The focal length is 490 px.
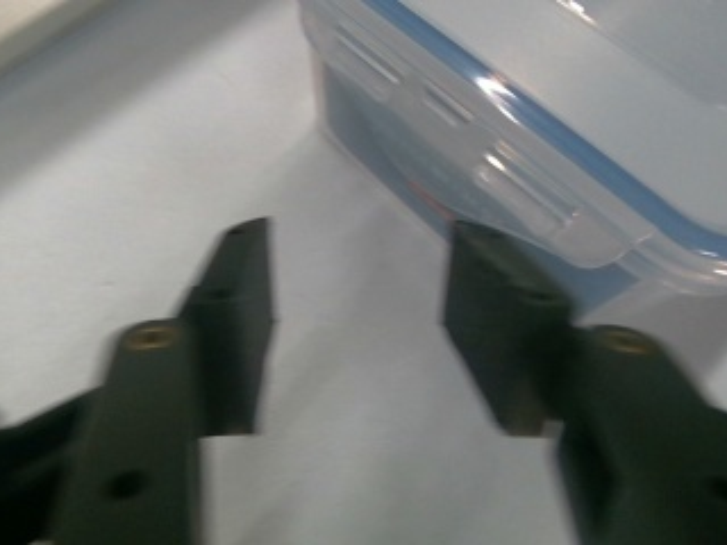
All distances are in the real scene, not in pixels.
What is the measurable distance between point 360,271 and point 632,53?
0.135 metres

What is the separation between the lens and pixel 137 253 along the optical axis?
14.9cm

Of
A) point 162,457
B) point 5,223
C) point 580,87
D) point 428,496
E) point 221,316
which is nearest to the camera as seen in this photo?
point 162,457

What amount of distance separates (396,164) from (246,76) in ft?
0.233

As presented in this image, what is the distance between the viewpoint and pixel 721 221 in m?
0.165

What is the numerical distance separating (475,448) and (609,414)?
77mm

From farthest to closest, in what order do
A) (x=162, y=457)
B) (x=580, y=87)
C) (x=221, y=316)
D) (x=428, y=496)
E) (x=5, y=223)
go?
(x=580, y=87) → (x=5, y=223) → (x=428, y=496) → (x=221, y=316) → (x=162, y=457)

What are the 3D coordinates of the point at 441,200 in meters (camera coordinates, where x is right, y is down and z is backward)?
(0.022, -0.020, -0.141)

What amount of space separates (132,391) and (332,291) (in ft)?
0.288

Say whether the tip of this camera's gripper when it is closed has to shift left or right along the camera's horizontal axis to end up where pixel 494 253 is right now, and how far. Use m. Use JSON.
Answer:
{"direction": "right", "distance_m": 0.022}

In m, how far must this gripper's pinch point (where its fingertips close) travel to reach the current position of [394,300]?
0.037

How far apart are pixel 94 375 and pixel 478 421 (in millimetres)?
108

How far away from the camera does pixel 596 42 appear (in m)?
0.191

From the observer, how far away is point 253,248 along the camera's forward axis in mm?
97

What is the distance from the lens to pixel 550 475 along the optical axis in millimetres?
132

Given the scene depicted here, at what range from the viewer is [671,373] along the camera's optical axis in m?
0.070

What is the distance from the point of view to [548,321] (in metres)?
0.079

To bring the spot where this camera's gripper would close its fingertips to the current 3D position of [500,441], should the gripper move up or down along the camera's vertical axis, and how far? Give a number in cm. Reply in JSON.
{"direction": "down", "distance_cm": 4.3}

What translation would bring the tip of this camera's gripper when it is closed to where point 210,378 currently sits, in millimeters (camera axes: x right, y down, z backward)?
(-27, 16, 31)

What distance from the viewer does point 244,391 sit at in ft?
0.276

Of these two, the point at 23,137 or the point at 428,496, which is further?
the point at 23,137

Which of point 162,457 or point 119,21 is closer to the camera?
point 162,457

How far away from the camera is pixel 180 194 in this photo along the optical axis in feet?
0.515

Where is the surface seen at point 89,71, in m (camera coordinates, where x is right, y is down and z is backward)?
(-0.101, -0.074, -0.174)

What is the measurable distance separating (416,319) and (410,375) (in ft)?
0.055

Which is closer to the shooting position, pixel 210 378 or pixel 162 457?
pixel 162 457

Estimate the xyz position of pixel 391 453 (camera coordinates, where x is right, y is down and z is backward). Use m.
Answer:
(0.007, 0.048, -0.131)
